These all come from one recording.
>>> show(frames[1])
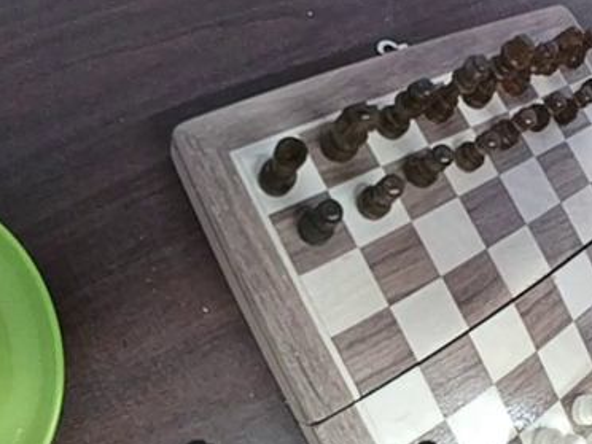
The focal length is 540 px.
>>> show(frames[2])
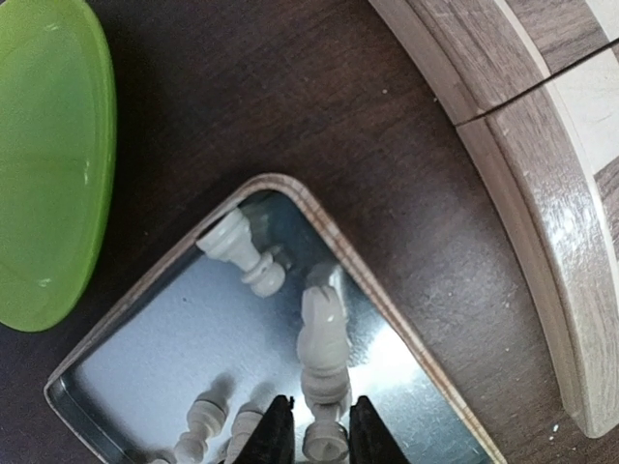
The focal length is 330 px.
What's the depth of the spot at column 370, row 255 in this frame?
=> approx. 4 inches
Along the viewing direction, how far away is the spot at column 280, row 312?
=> approx. 4 inches
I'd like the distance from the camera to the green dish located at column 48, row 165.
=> approx. 4 inches
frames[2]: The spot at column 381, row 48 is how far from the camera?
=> approx. 3 inches
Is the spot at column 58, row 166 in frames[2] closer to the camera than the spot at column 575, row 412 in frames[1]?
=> yes
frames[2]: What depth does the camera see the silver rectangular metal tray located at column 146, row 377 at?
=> approx. 5 inches
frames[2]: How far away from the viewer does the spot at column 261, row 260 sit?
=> approx. 4 inches
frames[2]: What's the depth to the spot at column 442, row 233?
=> approx. 4 inches
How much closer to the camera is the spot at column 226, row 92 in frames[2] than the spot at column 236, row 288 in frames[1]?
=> 5 inches
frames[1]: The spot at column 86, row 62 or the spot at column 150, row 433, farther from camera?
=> the spot at column 86, row 62
